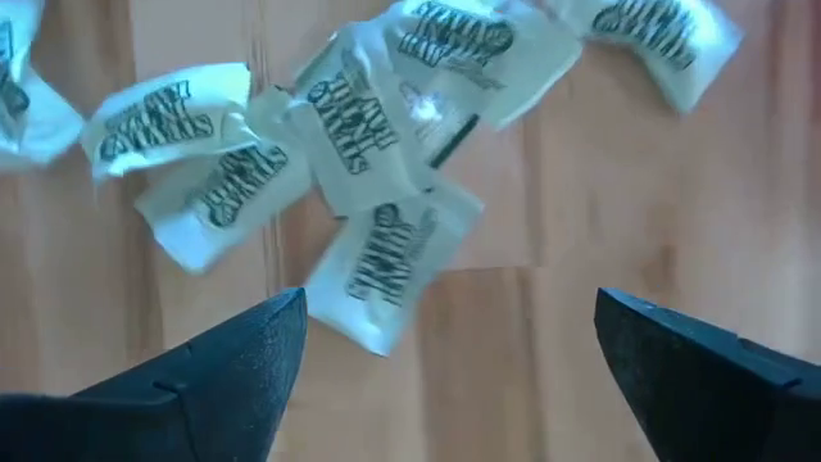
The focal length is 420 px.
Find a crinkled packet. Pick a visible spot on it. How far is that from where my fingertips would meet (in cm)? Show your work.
Where the fingertips would meet: at (457, 303), depth ≈ 10.9 cm
Crinkled packet: at (398, 241), depth ≈ 13.3 cm
Ahead = object depth - fingertip depth = 13.3 - 10.9 = 2.4 cm
Right of the fingertips ≈ -1.6 cm
Down from the fingertips ≈ -1.6 cm
Straight-line distance = √(ahead² + right² + down²) = √(2.4² + (-1.6)² + (-1.6)²) = 3.3 cm
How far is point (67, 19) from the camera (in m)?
0.135
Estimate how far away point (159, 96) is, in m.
0.123
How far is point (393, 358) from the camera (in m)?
0.141
